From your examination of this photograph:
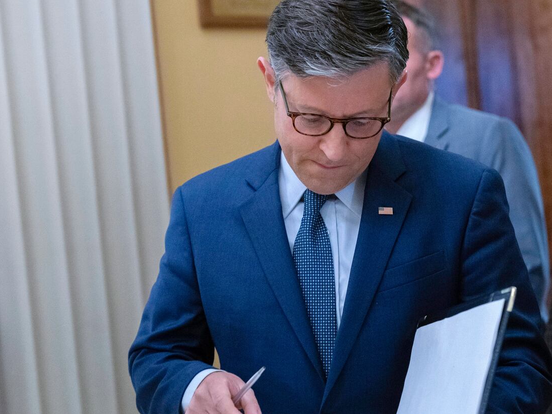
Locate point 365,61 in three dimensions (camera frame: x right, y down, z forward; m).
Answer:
(0.15, -0.24, 1.39)

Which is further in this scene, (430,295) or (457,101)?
(457,101)

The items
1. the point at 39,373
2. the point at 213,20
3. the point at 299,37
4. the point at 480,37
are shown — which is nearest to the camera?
the point at 299,37

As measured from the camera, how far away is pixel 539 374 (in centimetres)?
147

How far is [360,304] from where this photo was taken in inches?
58.8

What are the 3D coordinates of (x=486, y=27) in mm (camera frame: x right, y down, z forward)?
(1020, -871, 4051)

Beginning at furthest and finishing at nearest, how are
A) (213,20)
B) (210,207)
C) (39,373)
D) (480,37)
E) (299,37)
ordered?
(480,37), (213,20), (39,373), (210,207), (299,37)

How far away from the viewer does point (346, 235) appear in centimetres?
159

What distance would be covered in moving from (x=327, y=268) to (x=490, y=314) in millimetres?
394

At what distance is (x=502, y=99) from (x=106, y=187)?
2.19 m

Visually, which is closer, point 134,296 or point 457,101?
point 134,296

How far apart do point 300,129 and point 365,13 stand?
22 cm

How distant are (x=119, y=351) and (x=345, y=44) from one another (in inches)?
64.0

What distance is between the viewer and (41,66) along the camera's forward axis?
2.58 m

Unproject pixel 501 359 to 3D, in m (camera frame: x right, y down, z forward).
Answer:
(0.40, 0.27, 1.48)

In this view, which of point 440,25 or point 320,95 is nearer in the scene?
point 320,95

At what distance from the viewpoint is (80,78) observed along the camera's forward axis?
264 centimetres

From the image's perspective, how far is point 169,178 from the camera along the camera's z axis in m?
2.90

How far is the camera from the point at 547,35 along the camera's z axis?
12.6 ft

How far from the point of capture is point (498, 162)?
118 inches

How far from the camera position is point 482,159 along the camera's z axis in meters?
3.02

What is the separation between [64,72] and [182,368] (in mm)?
1392

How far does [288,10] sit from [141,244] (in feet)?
4.89
